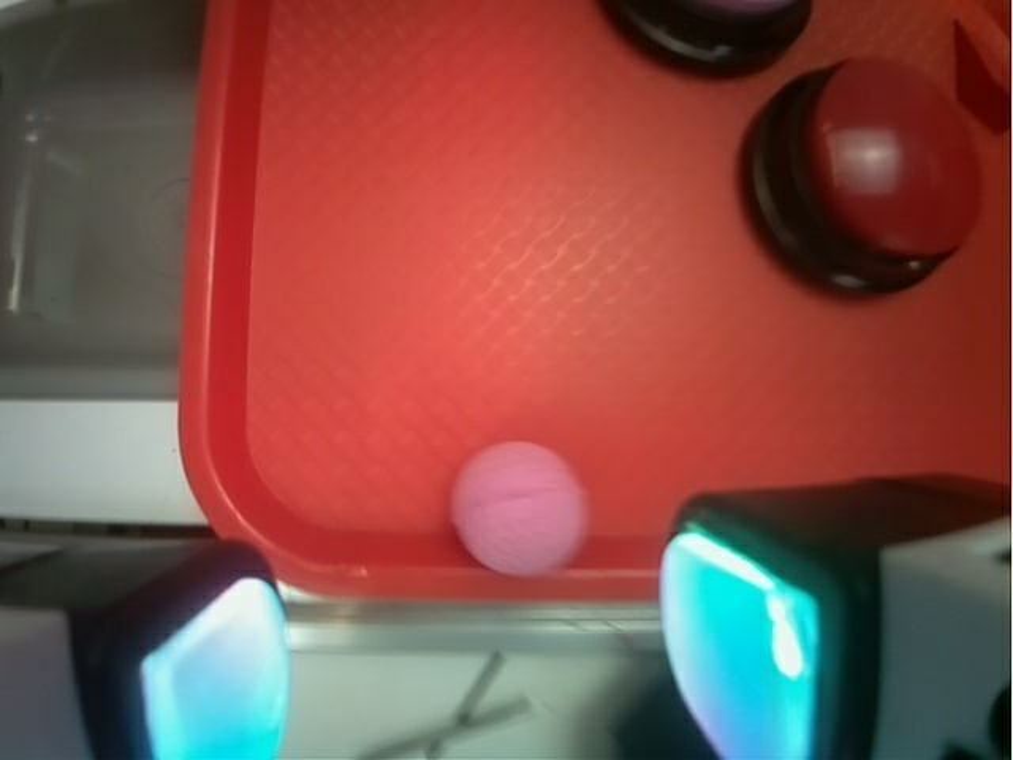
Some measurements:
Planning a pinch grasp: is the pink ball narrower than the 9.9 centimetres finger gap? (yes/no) Yes
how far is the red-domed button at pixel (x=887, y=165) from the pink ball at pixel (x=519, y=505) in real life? Best guess: 17.1 centimetres.
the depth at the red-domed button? 16.8 centimetres, roughly.
